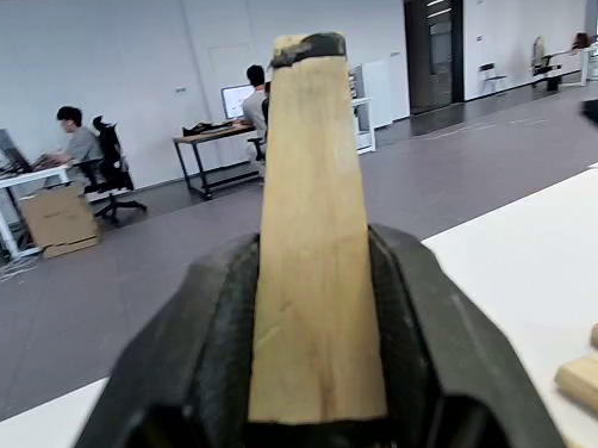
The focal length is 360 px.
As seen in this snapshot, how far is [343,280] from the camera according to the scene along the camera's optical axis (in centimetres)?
8.3

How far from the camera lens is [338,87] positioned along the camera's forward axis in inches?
4.36

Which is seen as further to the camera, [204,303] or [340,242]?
[340,242]

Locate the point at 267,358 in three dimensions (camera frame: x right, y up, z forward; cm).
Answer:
(-0.7, -2.8, 7.6)

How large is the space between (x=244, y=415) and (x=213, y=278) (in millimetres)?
27

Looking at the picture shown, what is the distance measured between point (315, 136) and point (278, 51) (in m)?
0.035

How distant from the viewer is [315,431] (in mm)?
69

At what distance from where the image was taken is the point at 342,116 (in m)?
0.107

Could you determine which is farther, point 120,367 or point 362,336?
point 362,336

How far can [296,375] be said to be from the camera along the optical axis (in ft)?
0.242

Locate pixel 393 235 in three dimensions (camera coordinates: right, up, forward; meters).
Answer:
(0.022, -0.003, 0.083)

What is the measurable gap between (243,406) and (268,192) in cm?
5.2

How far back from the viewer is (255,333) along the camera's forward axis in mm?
78

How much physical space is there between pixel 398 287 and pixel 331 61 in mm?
80

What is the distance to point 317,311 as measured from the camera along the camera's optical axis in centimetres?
7.9

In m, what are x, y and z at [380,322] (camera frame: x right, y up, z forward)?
(0.017, -0.021, 0.077)

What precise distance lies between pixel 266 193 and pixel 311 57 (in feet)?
0.165

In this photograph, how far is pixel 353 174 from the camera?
0.098m

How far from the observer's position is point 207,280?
2.74 inches

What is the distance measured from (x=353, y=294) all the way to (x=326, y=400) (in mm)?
22
